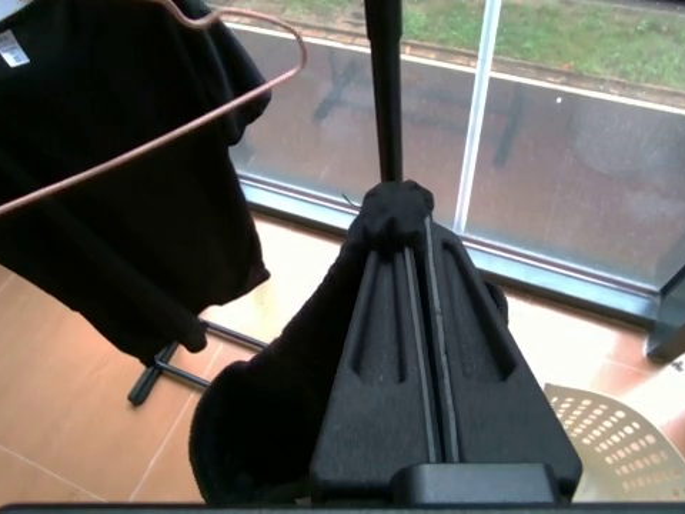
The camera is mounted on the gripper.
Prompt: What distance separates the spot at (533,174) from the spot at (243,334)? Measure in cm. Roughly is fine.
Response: 91 cm

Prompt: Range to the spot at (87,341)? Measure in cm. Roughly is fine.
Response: 148 cm

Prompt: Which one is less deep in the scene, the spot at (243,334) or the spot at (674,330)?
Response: The spot at (674,330)

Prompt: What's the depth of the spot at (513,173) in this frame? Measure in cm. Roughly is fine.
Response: 111 cm

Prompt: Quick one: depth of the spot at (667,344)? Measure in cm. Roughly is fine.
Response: 105 cm

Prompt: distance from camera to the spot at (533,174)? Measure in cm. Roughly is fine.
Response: 108 cm

